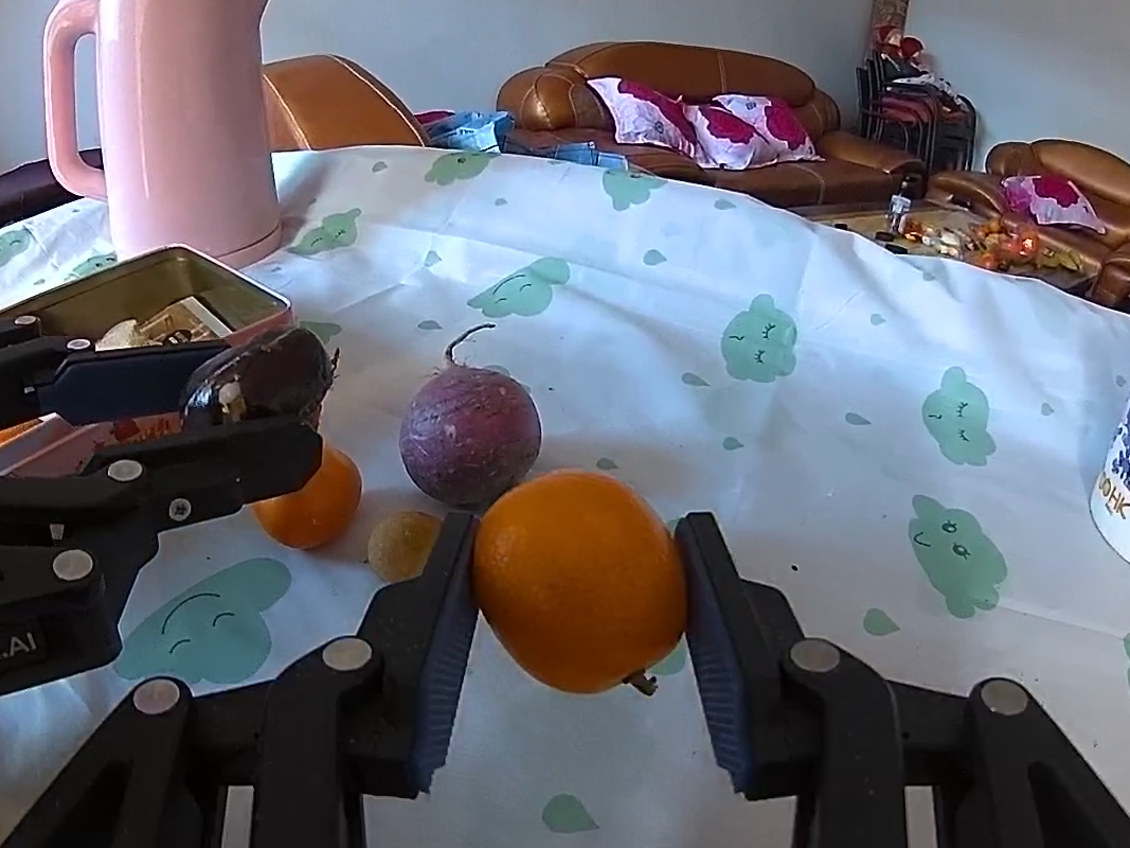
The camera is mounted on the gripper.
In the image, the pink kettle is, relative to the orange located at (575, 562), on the left.
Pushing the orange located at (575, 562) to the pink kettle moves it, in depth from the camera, farther
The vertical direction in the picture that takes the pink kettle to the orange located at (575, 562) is down.
